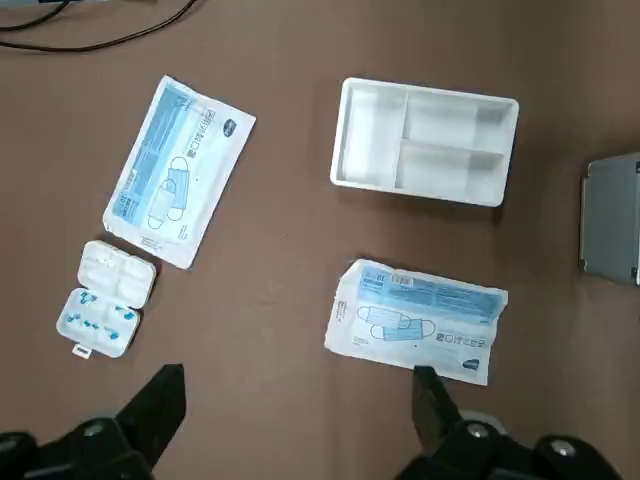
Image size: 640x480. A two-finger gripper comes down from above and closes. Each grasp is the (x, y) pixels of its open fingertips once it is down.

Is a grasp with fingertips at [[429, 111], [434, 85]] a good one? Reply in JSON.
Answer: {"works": true}

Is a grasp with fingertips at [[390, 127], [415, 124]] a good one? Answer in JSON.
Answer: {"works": true}

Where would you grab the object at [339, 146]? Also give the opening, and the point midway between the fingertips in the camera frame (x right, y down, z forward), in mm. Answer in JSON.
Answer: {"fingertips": [[425, 109], [429, 85]], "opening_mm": 33, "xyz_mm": [148, -206, 538]}

